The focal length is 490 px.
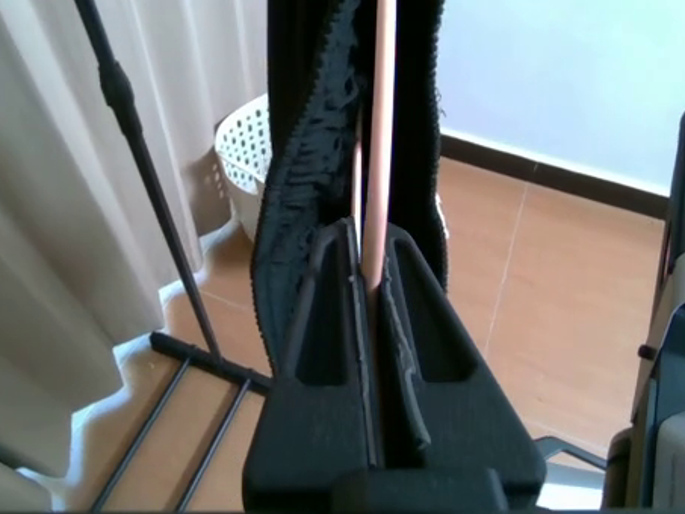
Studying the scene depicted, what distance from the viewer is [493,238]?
58.44 inches

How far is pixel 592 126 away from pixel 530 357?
2.318 ft

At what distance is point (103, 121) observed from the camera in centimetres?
89.1

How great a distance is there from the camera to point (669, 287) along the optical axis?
1.213 feet

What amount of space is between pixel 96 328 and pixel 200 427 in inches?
12.86

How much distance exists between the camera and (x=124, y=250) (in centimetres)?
99.3

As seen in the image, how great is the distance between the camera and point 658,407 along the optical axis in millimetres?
309

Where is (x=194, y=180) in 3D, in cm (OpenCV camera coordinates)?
(-37.8, -19.4, 124.0)

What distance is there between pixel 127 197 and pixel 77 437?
22.19 inches

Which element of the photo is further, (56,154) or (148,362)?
(148,362)

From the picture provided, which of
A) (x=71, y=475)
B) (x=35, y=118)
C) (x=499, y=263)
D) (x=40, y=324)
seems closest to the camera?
(x=35, y=118)

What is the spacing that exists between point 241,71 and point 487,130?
2.642 ft

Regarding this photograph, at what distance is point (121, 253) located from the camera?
3.222ft

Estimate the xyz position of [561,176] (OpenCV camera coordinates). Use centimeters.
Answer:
(68.6, -25.4, 155.8)

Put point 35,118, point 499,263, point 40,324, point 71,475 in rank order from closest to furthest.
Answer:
point 35,118
point 40,324
point 71,475
point 499,263

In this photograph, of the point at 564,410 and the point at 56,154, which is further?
the point at 564,410

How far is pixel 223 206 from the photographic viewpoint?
1.425 metres

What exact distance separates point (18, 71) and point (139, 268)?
0.536 metres

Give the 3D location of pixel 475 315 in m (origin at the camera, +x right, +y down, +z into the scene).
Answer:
(0.353, 0.156, 1.320)

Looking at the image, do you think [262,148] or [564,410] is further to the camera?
[262,148]

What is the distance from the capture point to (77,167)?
78.5 cm

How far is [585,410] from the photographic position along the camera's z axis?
3.821ft

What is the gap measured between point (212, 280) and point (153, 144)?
493 millimetres
